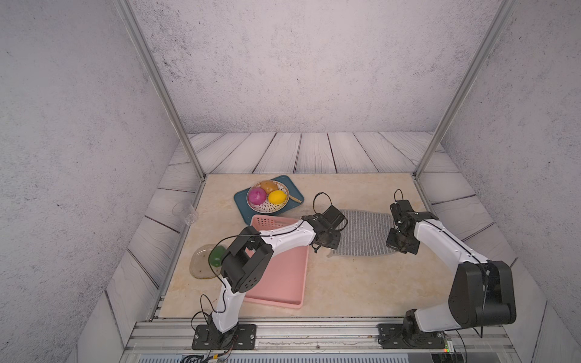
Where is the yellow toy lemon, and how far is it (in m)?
(276, 197), 1.083 m
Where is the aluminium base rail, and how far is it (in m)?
(248, 335), 0.741 m
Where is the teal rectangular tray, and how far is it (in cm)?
(293, 191), 115.4 cm
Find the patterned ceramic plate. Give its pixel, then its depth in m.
(266, 207), 1.084 m
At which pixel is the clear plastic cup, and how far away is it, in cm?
(185, 210), 104.8 cm
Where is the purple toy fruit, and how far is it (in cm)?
(256, 195), 105.7 cm
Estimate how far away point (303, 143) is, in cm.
112.2
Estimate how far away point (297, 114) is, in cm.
101.2
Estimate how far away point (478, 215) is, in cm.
87.2
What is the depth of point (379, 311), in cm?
80.3
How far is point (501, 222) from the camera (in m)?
0.768
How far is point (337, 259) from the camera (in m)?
0.925
